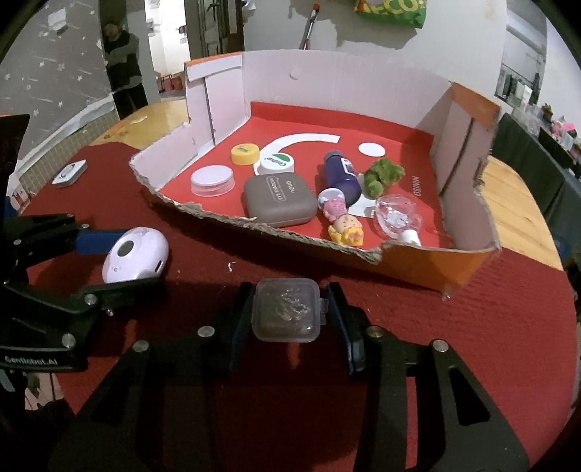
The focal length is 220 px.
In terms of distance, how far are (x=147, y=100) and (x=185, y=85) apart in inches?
101.46

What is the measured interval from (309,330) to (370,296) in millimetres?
52

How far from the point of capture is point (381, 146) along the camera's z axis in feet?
0.796

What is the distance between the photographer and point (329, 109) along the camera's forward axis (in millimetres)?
257

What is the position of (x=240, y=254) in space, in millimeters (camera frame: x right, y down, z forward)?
(-33, 16, 152)

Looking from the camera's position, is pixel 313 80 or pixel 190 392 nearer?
pixel 190 392

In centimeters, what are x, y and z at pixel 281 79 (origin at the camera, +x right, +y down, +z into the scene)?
(-0.9, -20.1, 24.8)

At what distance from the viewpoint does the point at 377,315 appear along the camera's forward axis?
0.395 feet

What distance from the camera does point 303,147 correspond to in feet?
0.796

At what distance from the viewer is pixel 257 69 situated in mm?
245

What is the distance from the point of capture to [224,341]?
7.4 cm

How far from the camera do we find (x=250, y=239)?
0.160m

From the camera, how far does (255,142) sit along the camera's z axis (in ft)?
0.830

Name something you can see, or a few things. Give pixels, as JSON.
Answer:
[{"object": "green snack bag", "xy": [392, 9]}, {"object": "grey star-patterned wall", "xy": [61, 65]}, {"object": "person", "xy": [123, 61]}, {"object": "red ribbed cloth", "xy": [472, 326]}]

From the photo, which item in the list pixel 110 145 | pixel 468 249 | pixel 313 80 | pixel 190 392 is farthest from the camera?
pixel 110 145

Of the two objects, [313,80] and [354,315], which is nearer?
[354,315]

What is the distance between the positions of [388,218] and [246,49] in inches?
60.29

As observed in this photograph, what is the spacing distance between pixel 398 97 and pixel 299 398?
0.299 meters
